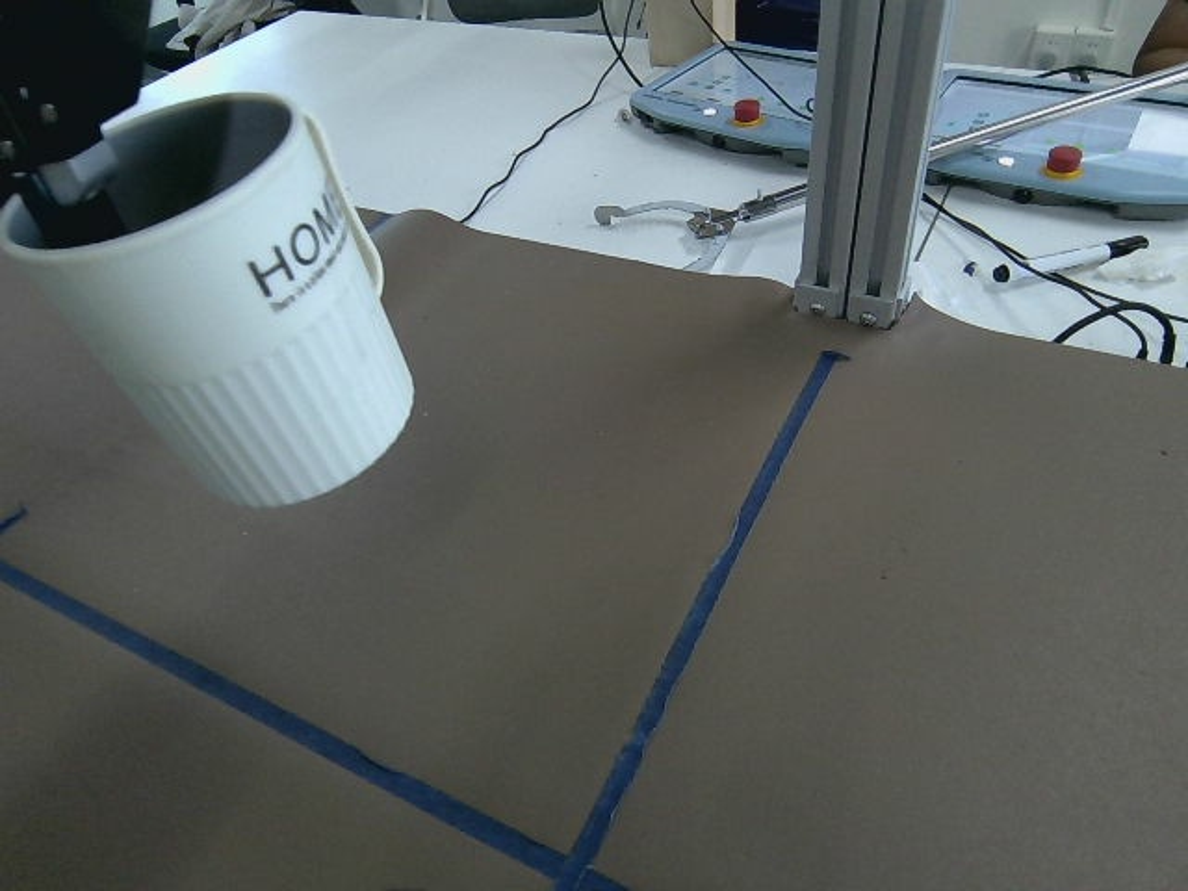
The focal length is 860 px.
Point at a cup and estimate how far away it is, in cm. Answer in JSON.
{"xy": [232, 314], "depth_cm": 27.1}
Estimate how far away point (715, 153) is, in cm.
97.2
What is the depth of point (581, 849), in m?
0.34
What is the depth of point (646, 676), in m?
0.39
